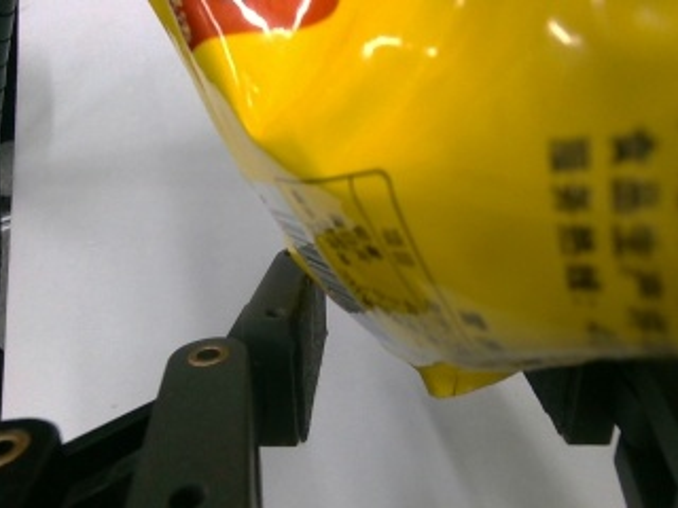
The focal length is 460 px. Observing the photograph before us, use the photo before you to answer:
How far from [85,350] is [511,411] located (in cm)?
14.7

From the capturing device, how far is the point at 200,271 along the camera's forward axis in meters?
0.183

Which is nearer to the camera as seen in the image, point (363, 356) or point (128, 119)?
point (363, 356)

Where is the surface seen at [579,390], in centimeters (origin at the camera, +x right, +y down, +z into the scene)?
(4.0, 2.3, 7.2)

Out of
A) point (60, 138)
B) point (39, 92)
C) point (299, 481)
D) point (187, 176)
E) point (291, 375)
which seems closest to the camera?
point (291, 375)

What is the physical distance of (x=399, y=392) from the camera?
14.4cm

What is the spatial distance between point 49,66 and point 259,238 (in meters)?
0.194

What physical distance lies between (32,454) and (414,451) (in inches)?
3.98

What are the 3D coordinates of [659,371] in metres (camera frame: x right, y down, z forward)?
(0.046, 0.017, 0.061)

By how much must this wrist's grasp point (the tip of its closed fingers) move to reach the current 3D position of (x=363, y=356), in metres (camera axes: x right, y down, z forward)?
(-0.011, 0.028, 0.042)

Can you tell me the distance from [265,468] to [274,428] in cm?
6.9

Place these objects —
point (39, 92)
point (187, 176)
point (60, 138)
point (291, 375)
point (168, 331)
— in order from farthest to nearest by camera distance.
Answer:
point (39, 92) → point (60, 138) → point (187, 176) → point (168, 331) → point (291, 375)

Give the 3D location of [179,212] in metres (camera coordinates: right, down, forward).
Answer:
(-0.067, -0.018, 0.202)

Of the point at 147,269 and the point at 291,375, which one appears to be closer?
the point at 291,375

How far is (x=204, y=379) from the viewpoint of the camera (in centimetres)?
6.7

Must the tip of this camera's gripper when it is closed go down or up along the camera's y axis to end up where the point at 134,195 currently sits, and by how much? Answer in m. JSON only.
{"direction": "up", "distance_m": 0.032}

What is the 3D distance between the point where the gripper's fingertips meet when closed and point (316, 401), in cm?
6.0

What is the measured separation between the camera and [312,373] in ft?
0.277

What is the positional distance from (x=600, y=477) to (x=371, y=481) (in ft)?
0.209

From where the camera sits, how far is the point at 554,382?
0.259ft

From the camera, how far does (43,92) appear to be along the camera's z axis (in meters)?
0.268

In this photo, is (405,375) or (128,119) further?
(128,119)

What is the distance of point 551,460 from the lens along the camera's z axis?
12.6 cm

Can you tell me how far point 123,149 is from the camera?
0.759 ft

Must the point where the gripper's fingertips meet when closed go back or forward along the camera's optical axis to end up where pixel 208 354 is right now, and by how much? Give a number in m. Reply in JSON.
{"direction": "back", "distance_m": 0.038}

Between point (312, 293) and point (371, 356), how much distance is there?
7.1 cm

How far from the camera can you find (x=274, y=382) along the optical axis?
7.6 cm
